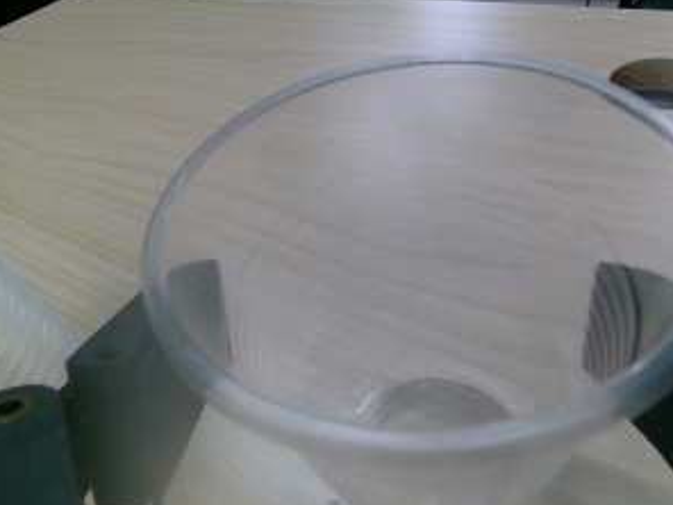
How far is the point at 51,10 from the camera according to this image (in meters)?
0.48

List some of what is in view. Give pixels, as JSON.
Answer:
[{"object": "single cup", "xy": [437, 294]}]

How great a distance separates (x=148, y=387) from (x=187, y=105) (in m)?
0.26

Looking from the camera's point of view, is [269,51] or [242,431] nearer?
[242,431]

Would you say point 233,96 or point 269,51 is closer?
point 233,96

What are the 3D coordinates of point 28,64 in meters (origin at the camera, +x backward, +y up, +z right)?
(-0.393, 0.145, -0.237)

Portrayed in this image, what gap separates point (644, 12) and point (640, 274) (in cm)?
27.6

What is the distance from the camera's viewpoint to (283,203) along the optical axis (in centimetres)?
10.8

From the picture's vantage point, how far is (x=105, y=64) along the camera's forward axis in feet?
1.19

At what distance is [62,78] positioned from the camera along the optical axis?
1.179ft

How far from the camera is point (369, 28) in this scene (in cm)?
33.0

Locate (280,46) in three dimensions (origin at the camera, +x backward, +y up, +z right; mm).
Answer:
(-333, 137, -37)

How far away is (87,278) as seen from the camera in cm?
20.4

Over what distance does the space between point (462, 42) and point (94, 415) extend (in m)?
0.29

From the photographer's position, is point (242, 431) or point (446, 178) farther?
point (242, 431)

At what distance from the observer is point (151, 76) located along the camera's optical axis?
0.34 metres

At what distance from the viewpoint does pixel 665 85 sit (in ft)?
0.77

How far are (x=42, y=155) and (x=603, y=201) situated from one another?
0.29m
